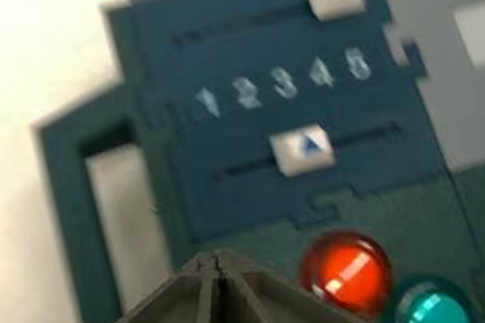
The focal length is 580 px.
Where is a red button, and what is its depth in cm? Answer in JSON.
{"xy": [346, 266], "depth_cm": 20.2}
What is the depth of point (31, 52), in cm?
32.0
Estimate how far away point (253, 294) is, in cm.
10.6
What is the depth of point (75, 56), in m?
0.320
